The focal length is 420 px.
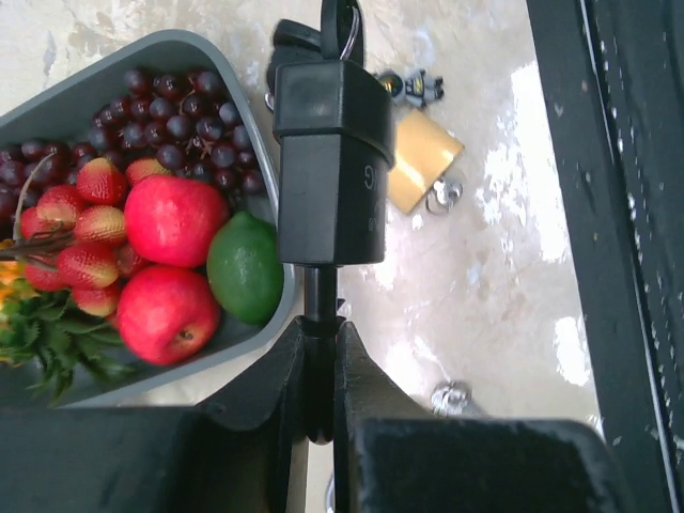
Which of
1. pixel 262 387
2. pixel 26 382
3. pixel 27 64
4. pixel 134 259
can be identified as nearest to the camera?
pixel 262 387

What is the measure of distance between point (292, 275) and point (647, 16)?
0.993ft

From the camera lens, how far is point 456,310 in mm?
325

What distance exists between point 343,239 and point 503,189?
0.250m

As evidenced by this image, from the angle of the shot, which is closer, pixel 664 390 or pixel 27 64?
pixel 664 390

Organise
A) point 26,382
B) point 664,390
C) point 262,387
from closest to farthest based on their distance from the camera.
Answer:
point 262,387 < point 664,390 < point 26,382

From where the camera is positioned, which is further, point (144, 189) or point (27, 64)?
point (27, 64)

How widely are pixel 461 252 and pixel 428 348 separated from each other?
0.080m

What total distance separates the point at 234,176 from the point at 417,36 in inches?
7.19

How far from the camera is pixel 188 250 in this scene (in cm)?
31.4

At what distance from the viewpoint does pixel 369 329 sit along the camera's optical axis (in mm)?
342

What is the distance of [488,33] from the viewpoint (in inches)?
12.37

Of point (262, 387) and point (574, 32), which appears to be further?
point (574, 32)

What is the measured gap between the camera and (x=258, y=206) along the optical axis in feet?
1.170

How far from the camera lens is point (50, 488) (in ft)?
0.105

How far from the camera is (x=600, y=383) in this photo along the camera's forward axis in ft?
0.990

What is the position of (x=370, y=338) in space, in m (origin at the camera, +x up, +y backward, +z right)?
(-0.064, -0.341, 0.018)

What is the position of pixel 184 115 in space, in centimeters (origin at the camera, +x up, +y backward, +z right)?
(11.1, -31.9, -12.7)

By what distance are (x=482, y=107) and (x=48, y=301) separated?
394 millimetres

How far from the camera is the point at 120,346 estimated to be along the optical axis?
0.352 m

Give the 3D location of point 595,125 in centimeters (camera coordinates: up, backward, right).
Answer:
(9.8, -30.1, 18.0)

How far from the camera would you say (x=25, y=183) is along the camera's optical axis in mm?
364

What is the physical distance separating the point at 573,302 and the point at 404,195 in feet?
0.485
